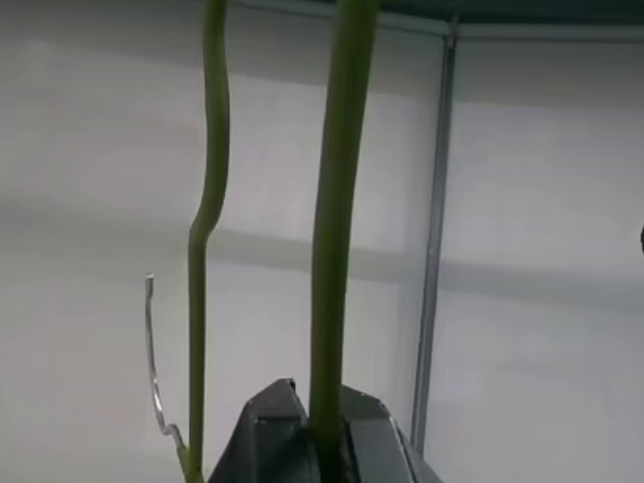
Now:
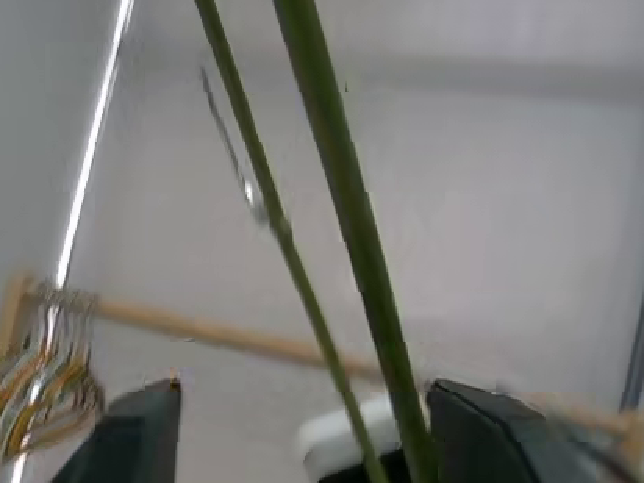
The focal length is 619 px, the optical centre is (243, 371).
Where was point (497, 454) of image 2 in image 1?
on the gripper
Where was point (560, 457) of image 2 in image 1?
on the gripper
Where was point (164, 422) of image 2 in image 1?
on the gripper
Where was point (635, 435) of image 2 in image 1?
out of view
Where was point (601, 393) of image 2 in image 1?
out of view
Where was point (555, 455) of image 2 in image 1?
on the gripper
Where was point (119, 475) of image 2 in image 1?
on the gripper
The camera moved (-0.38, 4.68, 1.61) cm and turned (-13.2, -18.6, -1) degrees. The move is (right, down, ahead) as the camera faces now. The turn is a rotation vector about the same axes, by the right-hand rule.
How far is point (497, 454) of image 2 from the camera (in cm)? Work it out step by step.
Match in image 1: it moves with the camera, so can't triangulate
Depth ~ 7.8 cm
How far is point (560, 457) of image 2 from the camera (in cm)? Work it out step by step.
Match in image 1: it moves with the camera, so can't triangulate
Depth ~ 7.5 cm
